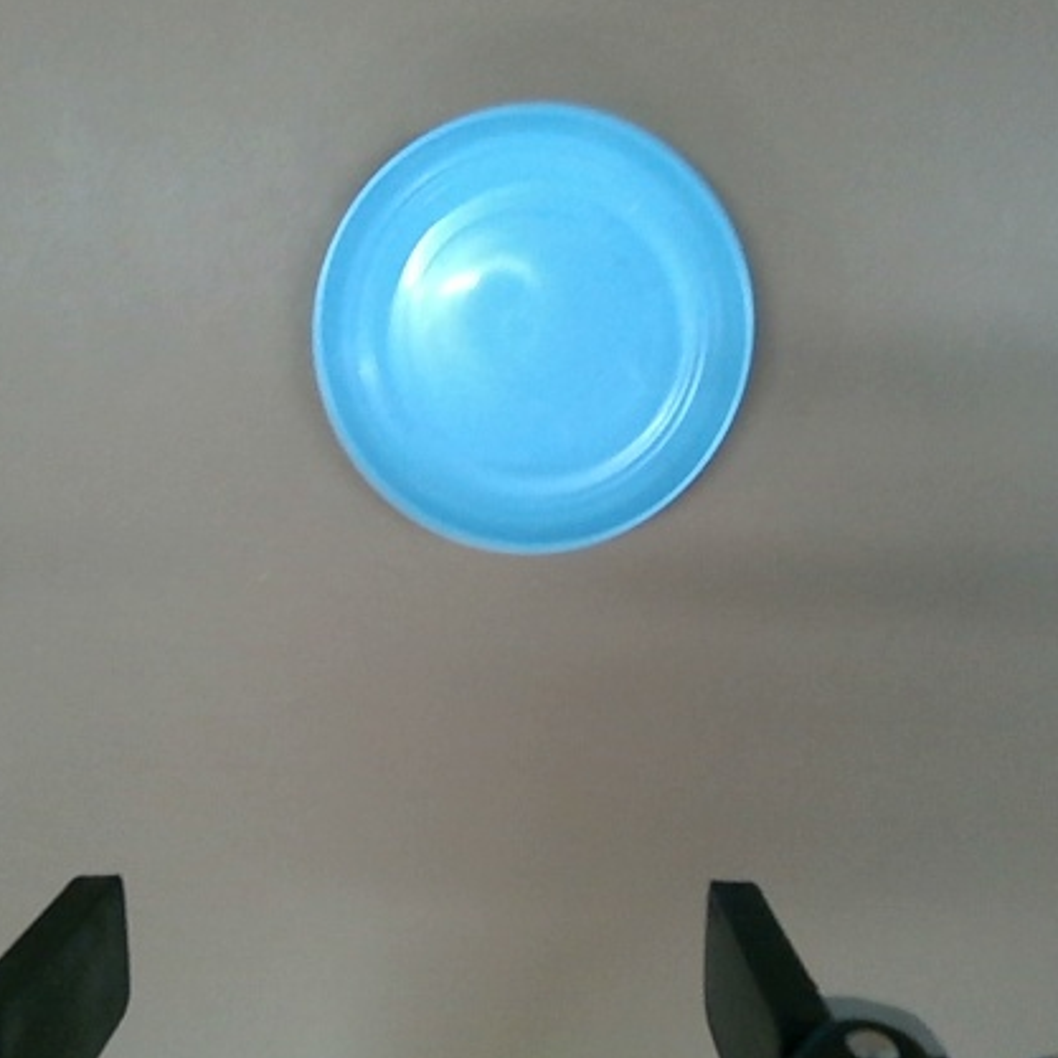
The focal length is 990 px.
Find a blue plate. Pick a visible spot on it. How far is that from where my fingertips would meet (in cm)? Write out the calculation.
Where the fingertips would meet: pixel (415, 935), depth ≈ 16.4 cm
Blue plate: pixel (534, 318), depth ≈ 46.3 cm
Ahead = object depth − fingertip depth = 46.3 − 16.4 = 29.9 cm
Right of the fingertips ≈ 3.7 cm
Down from the fingertips ≈ -17.8 cm
Total distance = √(ahead² + right² + down²) = √(29.9² + 3.7² + (-17.8)²) = 35.0 cm
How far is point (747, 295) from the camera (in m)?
0.432
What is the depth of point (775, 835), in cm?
53.3
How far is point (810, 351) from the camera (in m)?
0.462
